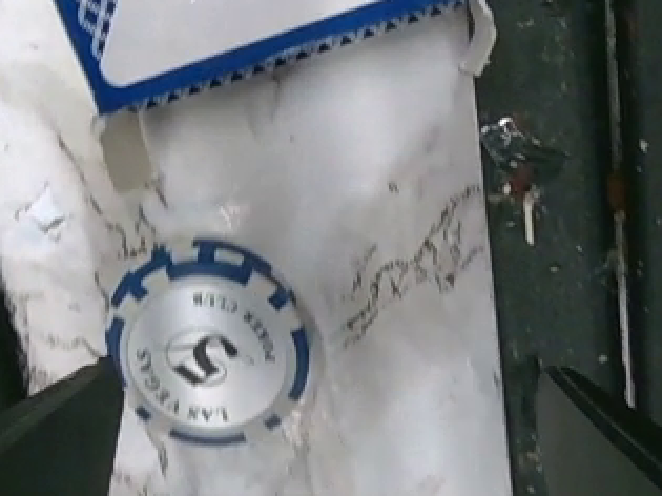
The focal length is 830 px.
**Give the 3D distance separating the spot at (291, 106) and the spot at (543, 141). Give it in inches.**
2in

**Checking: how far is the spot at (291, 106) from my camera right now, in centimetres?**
16cm

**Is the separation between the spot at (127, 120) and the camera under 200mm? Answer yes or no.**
Yes

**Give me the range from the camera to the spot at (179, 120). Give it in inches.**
6in

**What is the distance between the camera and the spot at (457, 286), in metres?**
0.17m

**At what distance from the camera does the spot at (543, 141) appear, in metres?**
0.17m

